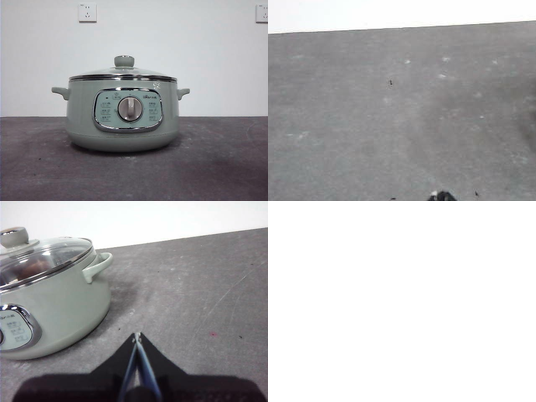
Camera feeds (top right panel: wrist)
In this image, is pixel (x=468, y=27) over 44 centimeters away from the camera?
yes
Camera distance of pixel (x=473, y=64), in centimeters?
55.8 centimeters
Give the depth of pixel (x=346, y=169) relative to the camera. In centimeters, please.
34.0 centimeters
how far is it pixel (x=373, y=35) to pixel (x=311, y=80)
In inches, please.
8.8 inches
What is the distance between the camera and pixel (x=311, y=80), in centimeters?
53.6 centimeters
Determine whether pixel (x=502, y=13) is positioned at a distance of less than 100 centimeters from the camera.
yes
